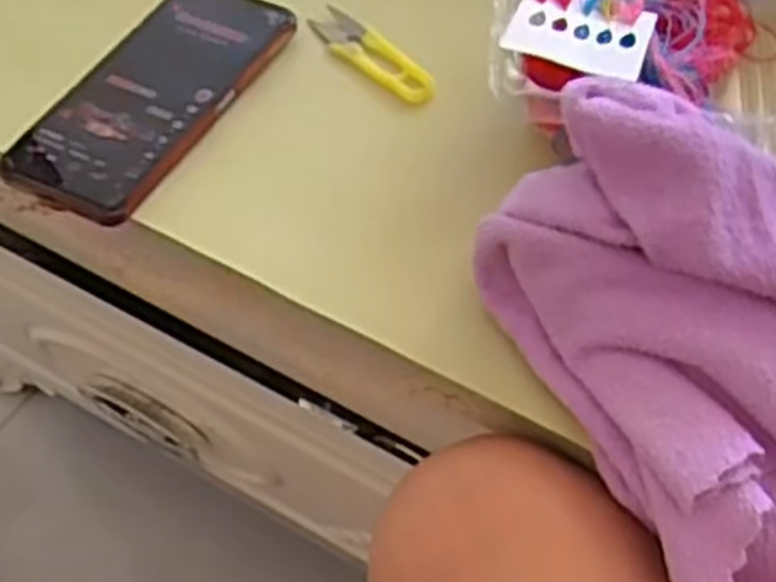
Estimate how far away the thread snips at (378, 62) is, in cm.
52.7
